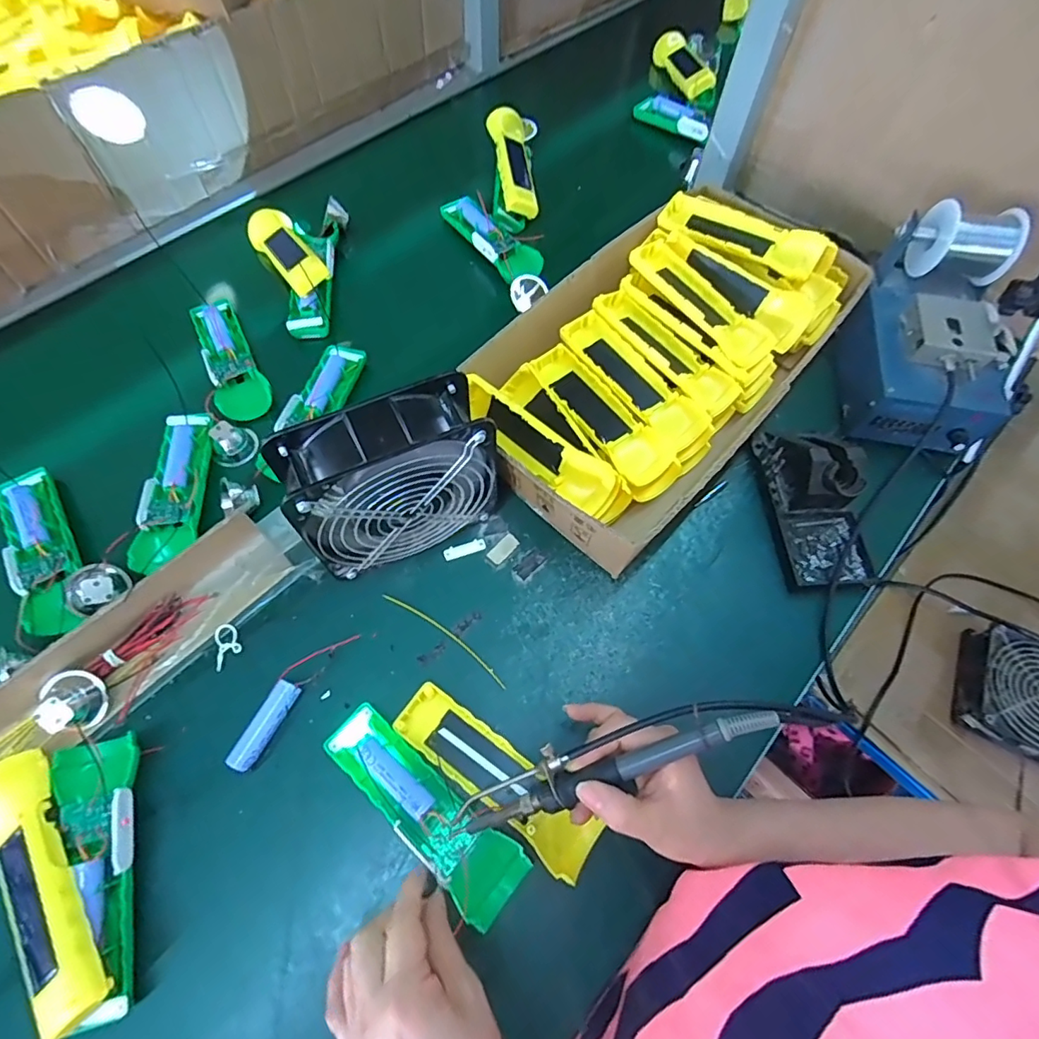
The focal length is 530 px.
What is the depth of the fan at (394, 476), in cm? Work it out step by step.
Edges: (284, 517), (496, 441)
Real size ≈ 17.5 cm
Size in the image = √((496 - 284)² + (517 - 441)²) = 225 px
Depth = focal length · real size / size in the image = 530 · 17.5 / 225 = 41.2 cm
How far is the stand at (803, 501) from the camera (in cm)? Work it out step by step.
Edges: (808, 434), (808, 589)
Real size ≈ 13.6 cm
Size in the image = 589 - 434 = 155 px
Depth = focal length · real size / size in the image = 530 · 13.6 / 155 = 46.5 cm
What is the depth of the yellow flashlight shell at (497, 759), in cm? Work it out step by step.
Edges: (409, 701), (587, 858)
Real size ≈ 17.1 cm
Size in the image = √((587 - 409)² + (858 - 701)²) = 237 px
Depth = focal length · real size / size in the image = 530 · 17.1 / 237 = 38.2 cm
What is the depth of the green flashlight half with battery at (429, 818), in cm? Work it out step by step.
Edges: (336, 730), (508, 901)
Real size ≈ 16.9 cm
Size in the image = √((508 - 336)² + (901 - 730)²) = 243 px
Depth = focal length · real size / size in the image = 530 · 16.9 / 243 = 36.9 cm
